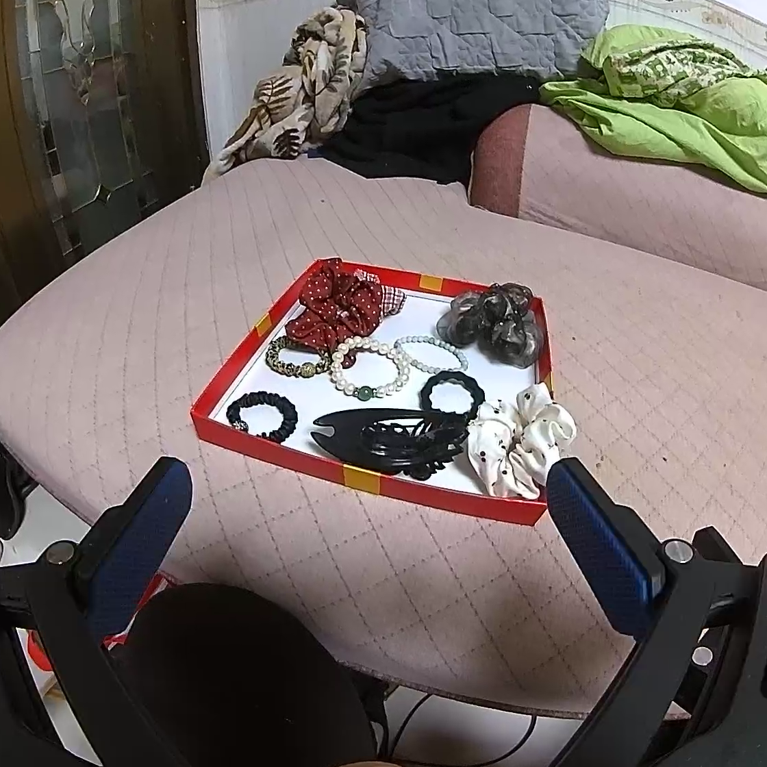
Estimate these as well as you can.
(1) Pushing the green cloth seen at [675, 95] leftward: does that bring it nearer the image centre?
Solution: Yes
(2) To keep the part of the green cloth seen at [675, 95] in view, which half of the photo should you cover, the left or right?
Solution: Left
